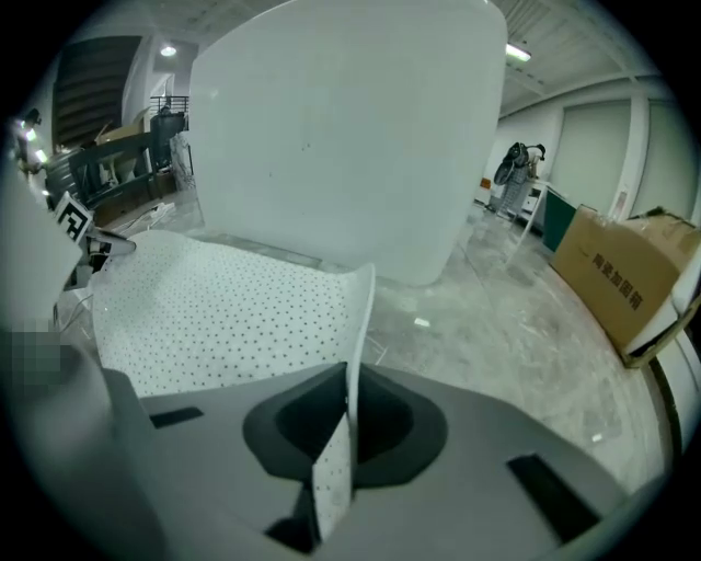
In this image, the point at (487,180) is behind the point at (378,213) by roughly three hundred thirteen centimetres.
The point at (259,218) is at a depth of thirty-five centimetres.
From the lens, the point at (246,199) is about thirty-three centimetres away.
